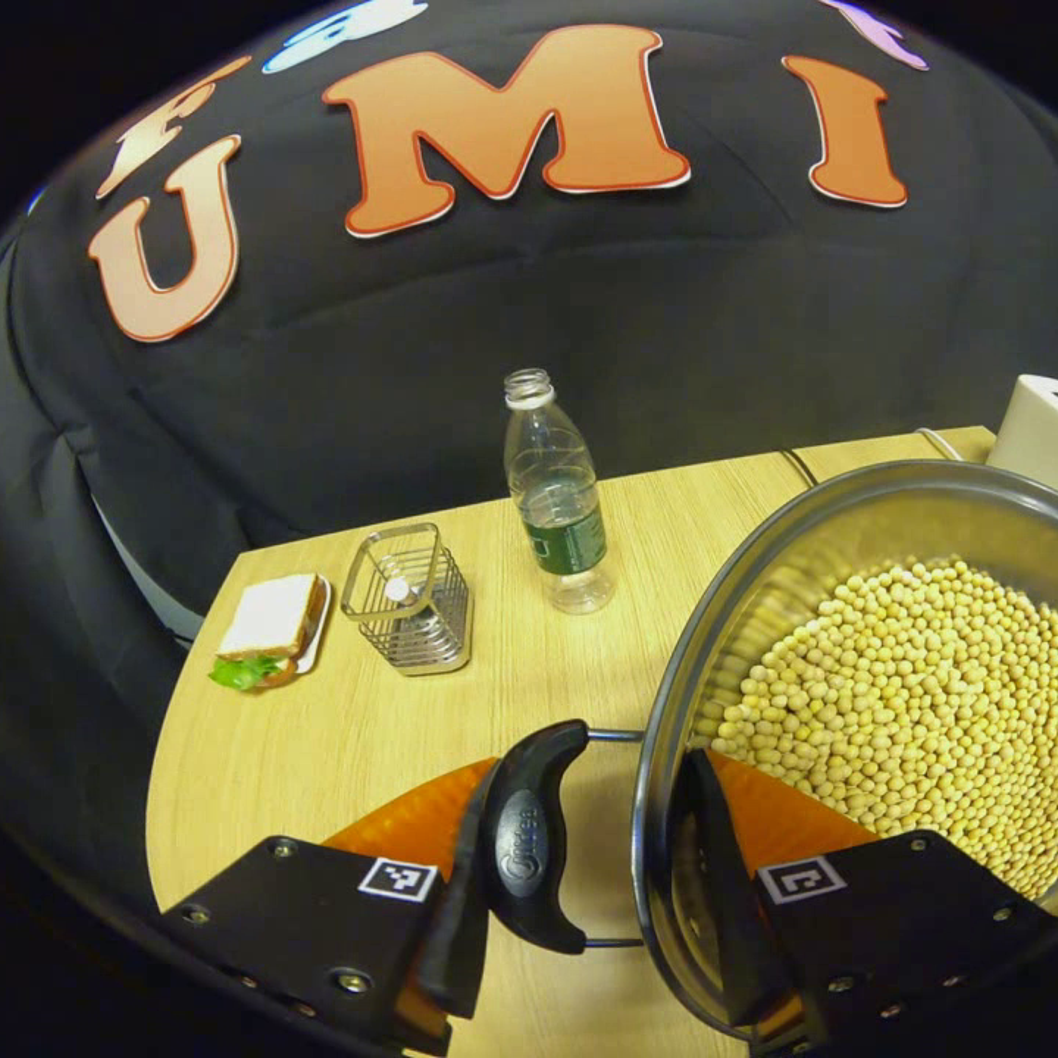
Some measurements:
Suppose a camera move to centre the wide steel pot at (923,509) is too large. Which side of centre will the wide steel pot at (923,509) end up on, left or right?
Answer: Left.
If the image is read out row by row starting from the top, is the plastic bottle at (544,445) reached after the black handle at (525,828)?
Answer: No.
